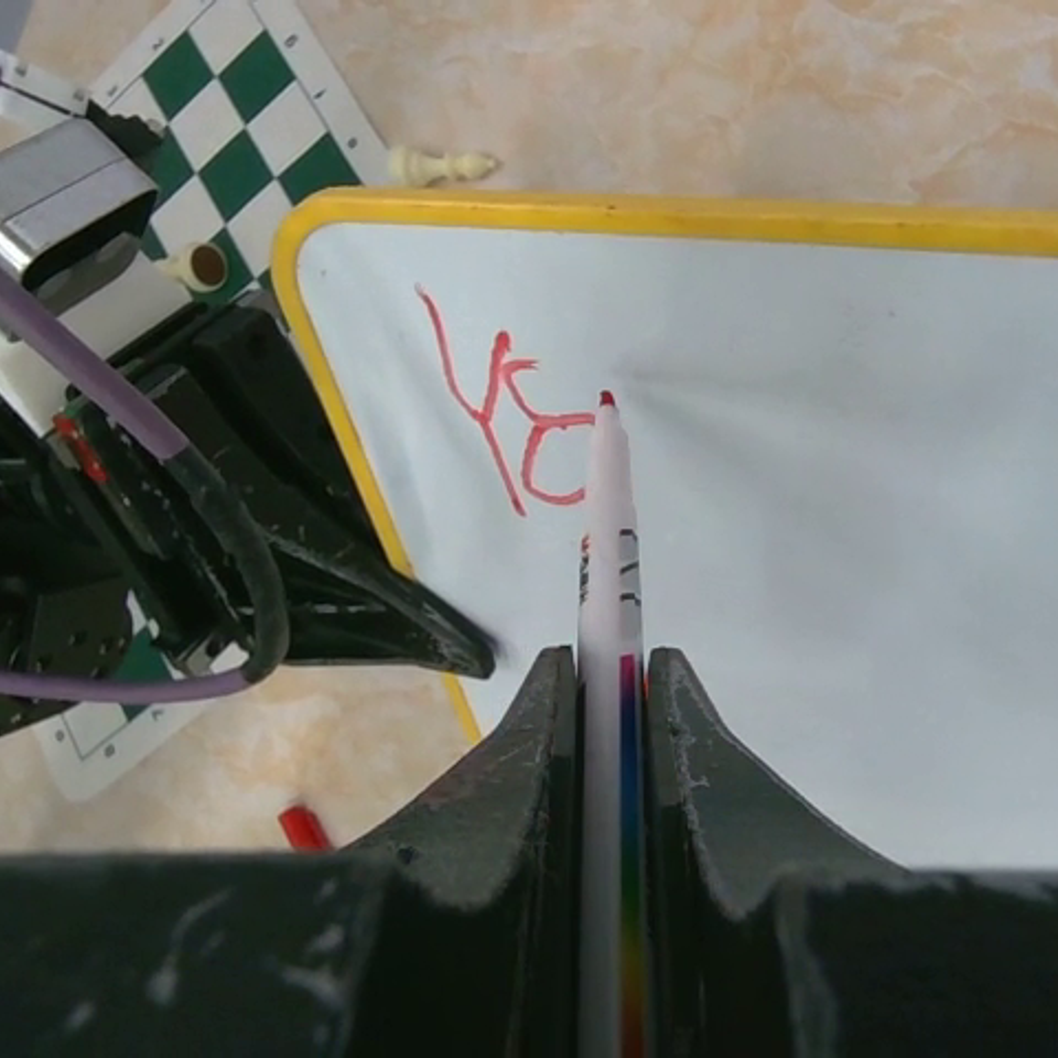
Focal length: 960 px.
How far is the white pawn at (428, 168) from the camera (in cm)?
46.6
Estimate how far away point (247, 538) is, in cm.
20.9
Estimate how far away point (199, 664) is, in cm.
29.5
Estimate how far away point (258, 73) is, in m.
0.490
